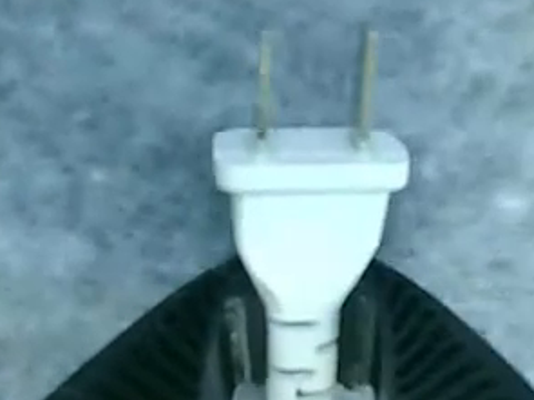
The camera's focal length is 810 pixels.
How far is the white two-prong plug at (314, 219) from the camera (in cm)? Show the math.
Real size ≈ 2.2 cm
Endpoints: (233, 238), (388, 202)
Size in the image = sqrt((388 - 233)^2 + (238 - 202)^2) = 159 px
Depth = focal length * real size / size in the image = 810 * 2.2 / 159 = 11.2 cm
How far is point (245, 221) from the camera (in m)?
0.109
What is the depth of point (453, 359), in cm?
10.3
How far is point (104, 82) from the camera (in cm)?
12.2
